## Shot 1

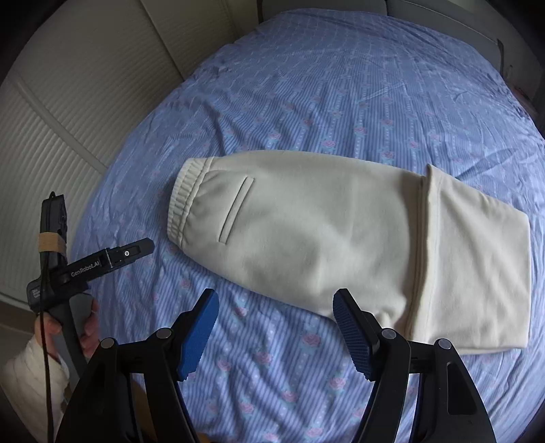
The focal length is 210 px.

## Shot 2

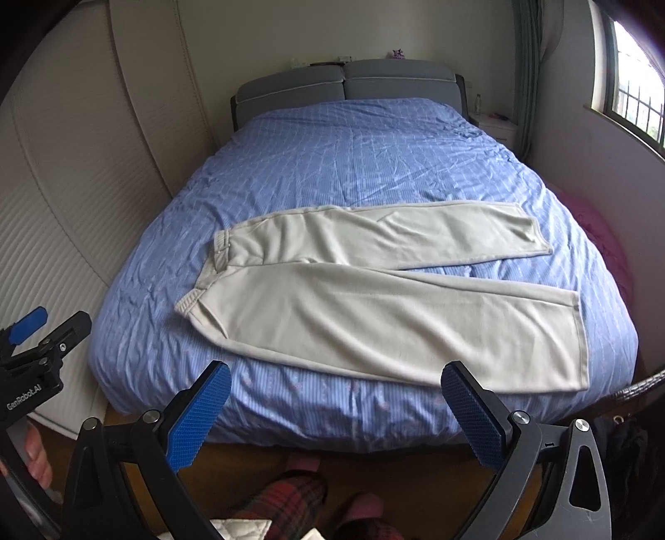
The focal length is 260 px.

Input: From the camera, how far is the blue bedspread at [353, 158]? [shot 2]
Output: It's about 92.4 cm away.
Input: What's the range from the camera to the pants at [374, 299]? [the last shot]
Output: The pants at [374, 299] sits about 50.0 cm away.
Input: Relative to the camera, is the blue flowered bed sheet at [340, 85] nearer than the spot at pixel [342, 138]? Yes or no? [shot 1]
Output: No
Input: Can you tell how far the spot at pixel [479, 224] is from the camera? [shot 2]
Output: Somewhere near 60.4 cm.
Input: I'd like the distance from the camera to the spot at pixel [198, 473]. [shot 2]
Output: 75.0 cm from the camera.
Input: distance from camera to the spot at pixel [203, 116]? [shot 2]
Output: About 186.0 cm.
